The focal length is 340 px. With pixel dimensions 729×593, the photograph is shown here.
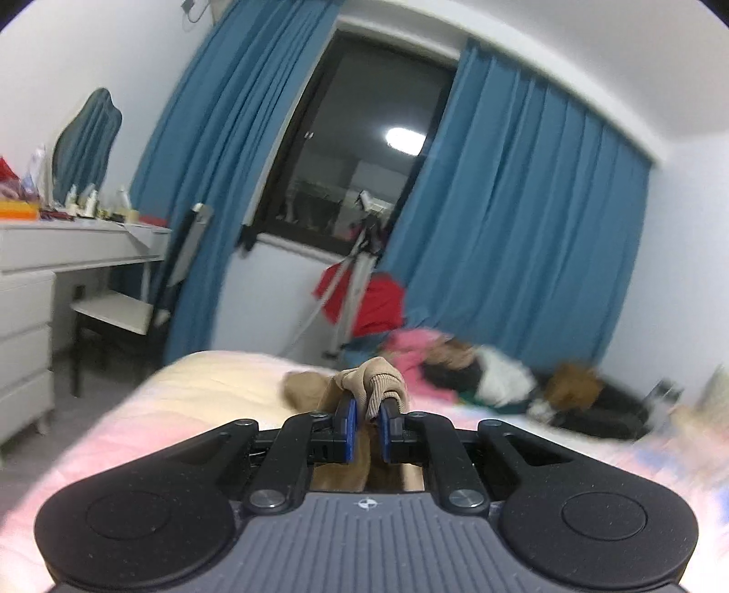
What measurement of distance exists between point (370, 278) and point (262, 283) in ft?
2.152

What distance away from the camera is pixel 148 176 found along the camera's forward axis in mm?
1489

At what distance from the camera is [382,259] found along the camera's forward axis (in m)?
1.680

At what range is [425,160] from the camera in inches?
63.79

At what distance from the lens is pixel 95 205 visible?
42.53 inches

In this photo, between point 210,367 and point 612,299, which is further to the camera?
point 612,299

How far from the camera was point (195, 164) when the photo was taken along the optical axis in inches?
59.54

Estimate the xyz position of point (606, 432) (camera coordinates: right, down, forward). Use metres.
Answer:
(1.078, 0.512, 1.192)

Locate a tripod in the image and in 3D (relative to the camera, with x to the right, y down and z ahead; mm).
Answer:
(356, 283), at (-45, -128, 1232)

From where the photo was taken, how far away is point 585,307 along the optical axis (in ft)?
5.950

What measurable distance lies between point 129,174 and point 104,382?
1113mm

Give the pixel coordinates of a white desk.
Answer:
[68, 246]

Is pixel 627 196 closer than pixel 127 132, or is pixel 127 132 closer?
pixel 127 132

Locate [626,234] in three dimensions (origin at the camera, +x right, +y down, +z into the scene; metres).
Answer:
(1.732, -0.565, 1.739)

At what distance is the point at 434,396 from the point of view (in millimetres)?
1334

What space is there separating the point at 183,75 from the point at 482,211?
1883 mm

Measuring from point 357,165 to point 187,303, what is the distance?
4.001 feet

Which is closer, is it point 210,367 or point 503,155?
point 210,367

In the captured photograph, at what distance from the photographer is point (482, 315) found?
1792 mm
